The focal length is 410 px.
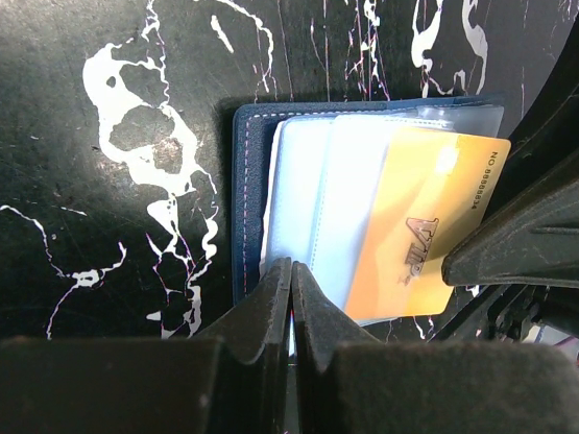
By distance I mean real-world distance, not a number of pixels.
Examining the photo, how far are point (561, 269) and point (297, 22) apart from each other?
13.2cm

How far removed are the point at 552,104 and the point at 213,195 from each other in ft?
0.454

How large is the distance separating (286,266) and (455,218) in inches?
2.94

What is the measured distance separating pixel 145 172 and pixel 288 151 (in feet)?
0.142

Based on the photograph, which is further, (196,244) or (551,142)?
(551,142)

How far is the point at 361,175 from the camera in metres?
0.144

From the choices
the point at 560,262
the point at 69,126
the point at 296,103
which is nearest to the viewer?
the point at 69,126

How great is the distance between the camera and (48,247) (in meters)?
0.103

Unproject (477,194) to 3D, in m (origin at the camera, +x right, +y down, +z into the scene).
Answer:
(0.074, -0.009, 0.159)

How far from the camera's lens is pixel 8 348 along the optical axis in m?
0.034

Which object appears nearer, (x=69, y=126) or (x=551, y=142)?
(x=69, y=126)

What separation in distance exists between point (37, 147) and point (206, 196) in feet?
0.156

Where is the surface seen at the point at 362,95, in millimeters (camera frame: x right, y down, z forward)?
(29, -48, 160)

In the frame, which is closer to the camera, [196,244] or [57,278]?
[57,278]

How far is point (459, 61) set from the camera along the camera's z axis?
0.197m

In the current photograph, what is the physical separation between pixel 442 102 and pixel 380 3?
4.5cm

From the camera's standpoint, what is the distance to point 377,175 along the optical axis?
0.478 feet

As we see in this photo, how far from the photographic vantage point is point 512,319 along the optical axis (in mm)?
350

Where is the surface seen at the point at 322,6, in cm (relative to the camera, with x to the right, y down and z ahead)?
(1.1, -7.0, 13.7)

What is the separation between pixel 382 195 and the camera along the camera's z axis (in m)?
0.150

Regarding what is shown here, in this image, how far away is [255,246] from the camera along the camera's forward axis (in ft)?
0.463

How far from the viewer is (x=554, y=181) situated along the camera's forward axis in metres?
0.141

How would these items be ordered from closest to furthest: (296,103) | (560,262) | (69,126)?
1. (69,126)
2. (296,103)
3. (560,262)
